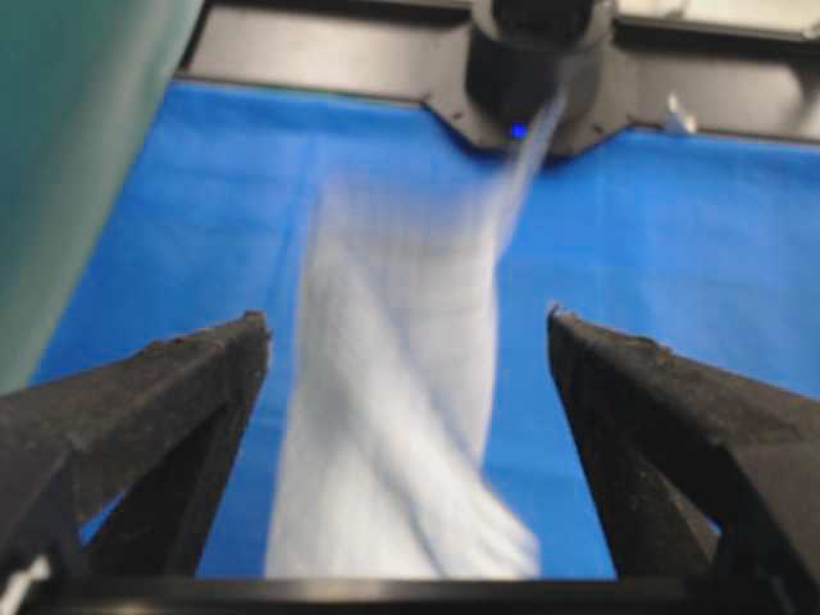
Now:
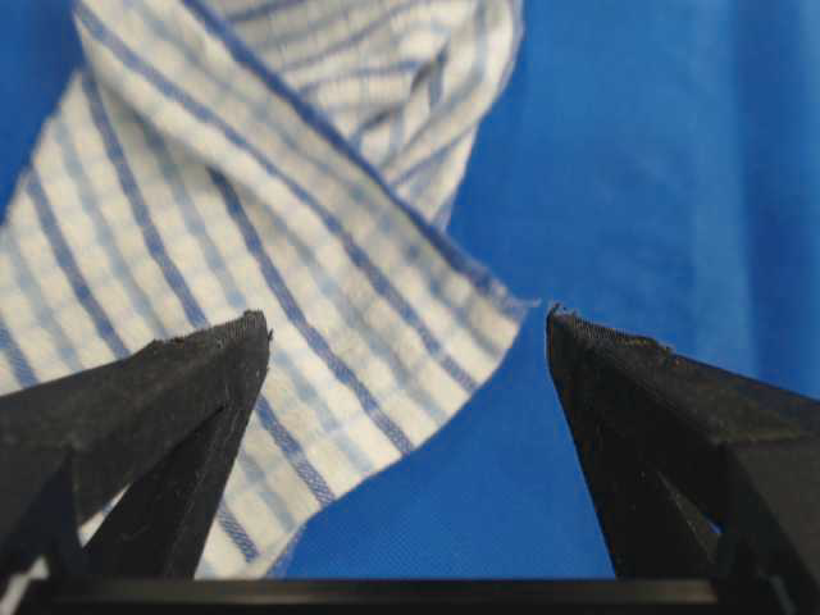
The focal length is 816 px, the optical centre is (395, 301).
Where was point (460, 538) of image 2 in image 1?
out of view
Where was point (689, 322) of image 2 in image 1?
out of view
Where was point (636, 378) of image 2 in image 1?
on the gripper
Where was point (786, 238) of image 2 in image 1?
out of view
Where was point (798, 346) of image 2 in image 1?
out of view
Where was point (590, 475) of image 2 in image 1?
on the gripper
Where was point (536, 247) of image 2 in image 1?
out of view
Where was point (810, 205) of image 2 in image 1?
out of view
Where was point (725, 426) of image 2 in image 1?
on the gripper
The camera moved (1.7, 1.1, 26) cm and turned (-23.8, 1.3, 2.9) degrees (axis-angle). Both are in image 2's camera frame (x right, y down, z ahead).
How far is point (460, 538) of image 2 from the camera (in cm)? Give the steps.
Same point in image 1: out of view, so can't triangulate
Depth ≈ 23.4 cm
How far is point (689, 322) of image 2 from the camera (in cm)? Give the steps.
Same point in image 1: out of view, so can't triangulate
Depth ≈ 25.0 cm
